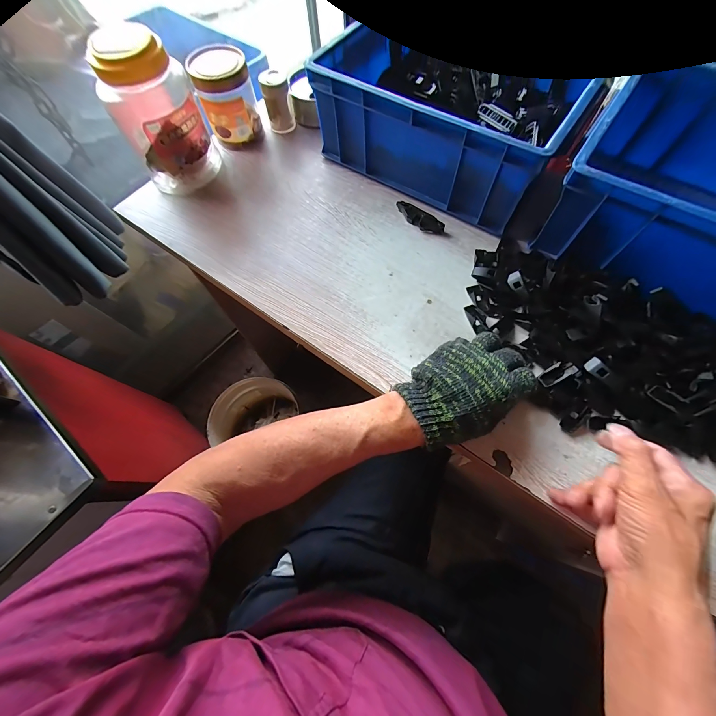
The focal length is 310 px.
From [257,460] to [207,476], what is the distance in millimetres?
43

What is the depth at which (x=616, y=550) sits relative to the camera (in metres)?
0.254

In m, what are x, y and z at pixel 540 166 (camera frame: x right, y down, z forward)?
(0.203, -0.214, 0.350)

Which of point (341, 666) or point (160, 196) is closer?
point (341, 666)

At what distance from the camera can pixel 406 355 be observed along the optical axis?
1.265ft

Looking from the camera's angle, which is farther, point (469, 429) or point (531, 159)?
point (531, 159)

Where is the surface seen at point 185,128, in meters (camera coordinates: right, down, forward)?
(-0.242, -0.321, 0.439)

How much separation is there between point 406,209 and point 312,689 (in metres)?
0.525

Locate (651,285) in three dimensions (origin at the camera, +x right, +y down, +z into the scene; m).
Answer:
(0.359, -0.088, 0.383)

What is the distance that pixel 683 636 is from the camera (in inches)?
8.02

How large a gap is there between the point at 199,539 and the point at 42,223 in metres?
0.557

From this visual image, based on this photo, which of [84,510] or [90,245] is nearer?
[84,510]

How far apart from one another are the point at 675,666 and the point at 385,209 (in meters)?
0.534

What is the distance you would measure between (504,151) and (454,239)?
0.122 meters

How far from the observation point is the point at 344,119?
445 mm

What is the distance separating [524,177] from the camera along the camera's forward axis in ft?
1.215

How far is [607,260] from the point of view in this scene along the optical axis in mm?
378

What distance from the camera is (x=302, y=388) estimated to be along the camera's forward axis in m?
1.176

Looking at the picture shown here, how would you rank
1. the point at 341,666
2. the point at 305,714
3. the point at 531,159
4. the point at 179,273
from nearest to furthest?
the point at 305,714 < the point at 341,666 < the point at 531,159 < the point at 179,273

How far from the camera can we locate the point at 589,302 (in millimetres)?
359

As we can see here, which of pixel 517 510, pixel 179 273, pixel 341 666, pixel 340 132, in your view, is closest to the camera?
pixel 341 666

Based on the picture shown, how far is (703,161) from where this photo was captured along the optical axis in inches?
17.55

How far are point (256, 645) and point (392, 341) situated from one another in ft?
1.017
